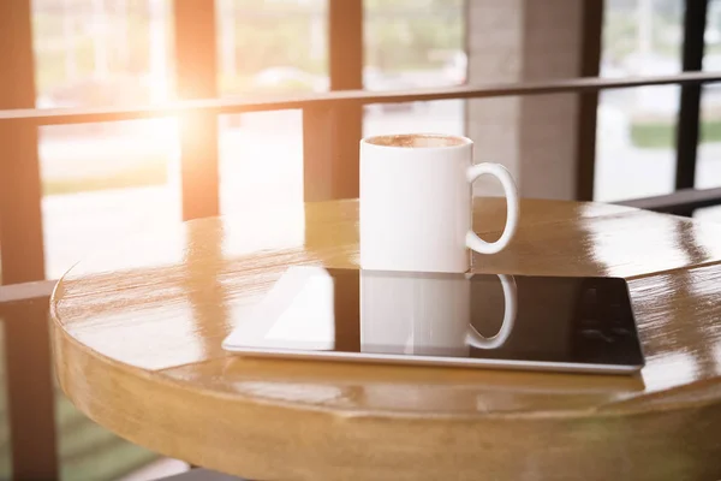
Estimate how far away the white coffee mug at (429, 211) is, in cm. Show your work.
Endpoints: (360, 203), (518, 203)
True size ≈ 12.8 cm
Size in the image = 518 - 360 = 158 px
Focal length ≈ 860 px
Depth = focal length * true size / size in the image = 860 * 12.8 / 158 = 69.7 cm
